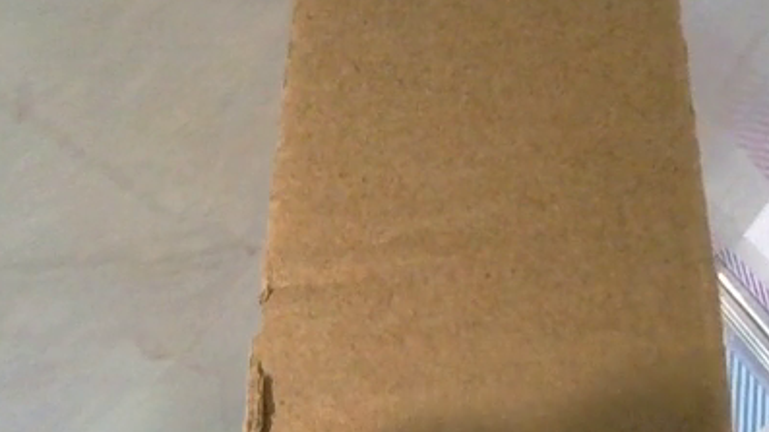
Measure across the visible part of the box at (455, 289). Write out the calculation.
True span ≈ 3.9 cm
Endpoints: (264, 289), (713, 289)
Span in pixels = 713 - 264 = 449 px
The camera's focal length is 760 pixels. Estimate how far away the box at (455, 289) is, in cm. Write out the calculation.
Depth = focal length * true span / span in pixels = 760 * 3.9 / 449 = 6.6 cm
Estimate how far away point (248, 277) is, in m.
0.247
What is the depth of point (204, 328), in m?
0.256
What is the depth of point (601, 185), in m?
0.067
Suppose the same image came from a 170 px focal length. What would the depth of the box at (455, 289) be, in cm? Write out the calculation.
Depth = focal length * true span / span in pixels = 170 * 3.9 / 449 = 1.5 cm
